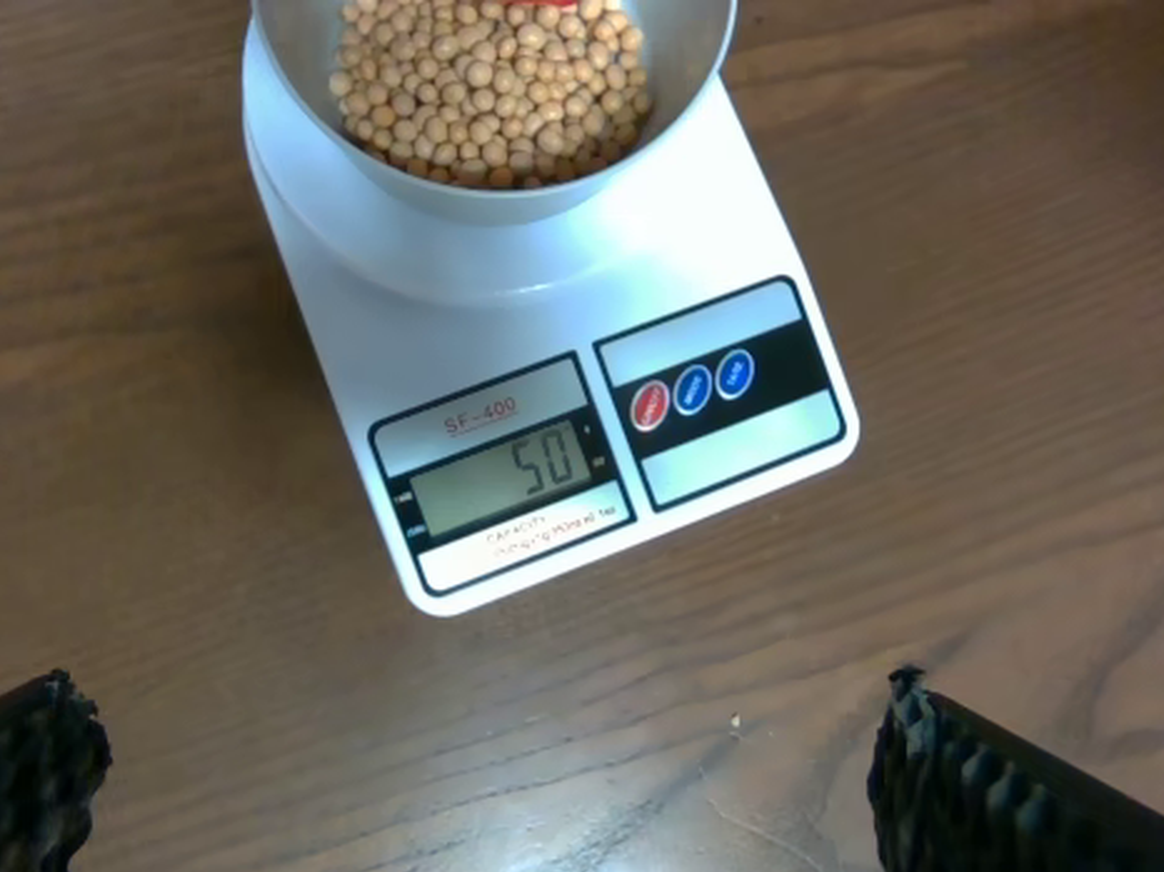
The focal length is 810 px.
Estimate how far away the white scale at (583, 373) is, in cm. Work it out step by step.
Real size ~ 15.2 cm
Edges: (312, 336), (761, 173)
Size in the image = sqrt((761 - 312)**2 + (336 - 173)**2) = 478 px
Distance = focal length * real size / size in the image = 810 * 15.2 / 478 = 25.8 cm
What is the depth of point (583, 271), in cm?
24.8
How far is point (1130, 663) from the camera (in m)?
0.27
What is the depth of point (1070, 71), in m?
0.30
